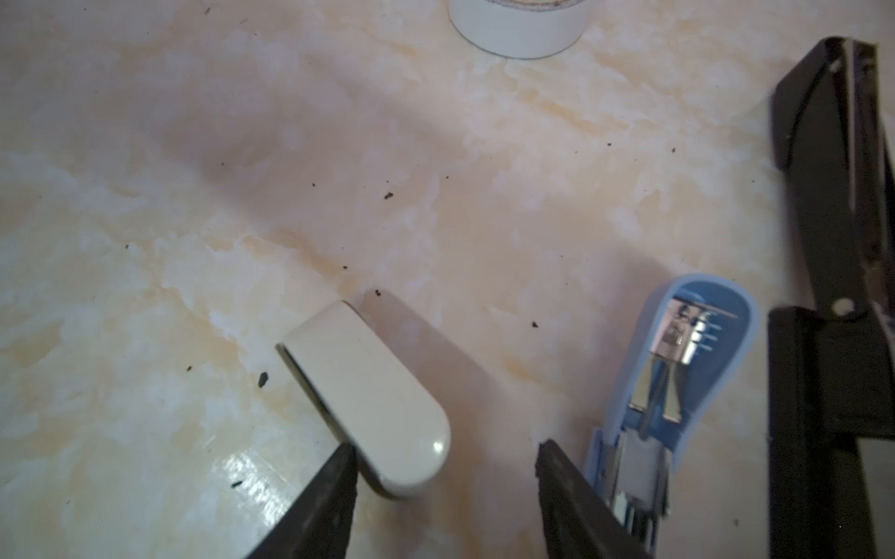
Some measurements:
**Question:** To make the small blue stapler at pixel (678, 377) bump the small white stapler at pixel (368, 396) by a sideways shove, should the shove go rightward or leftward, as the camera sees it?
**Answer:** leftward

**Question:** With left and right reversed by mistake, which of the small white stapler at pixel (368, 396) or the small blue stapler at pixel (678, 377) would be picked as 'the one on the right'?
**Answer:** the small white stapler

